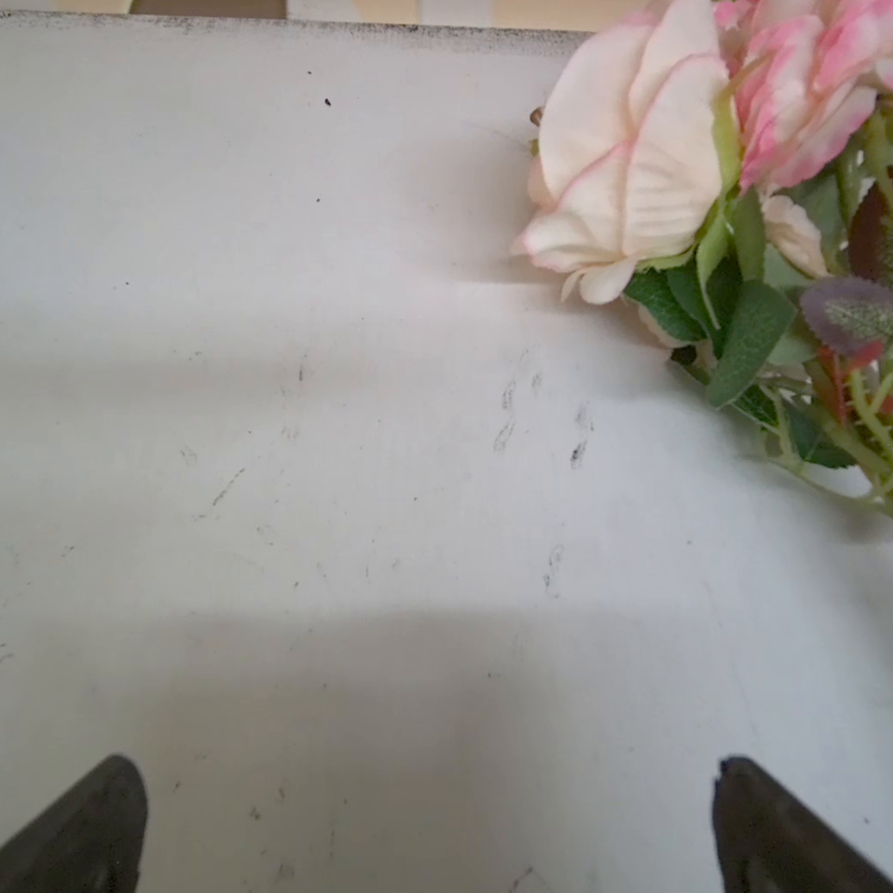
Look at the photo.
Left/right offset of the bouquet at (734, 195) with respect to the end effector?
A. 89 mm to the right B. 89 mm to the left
A
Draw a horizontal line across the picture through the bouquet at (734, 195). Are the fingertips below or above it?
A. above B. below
B
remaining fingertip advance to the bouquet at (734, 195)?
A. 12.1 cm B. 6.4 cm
A
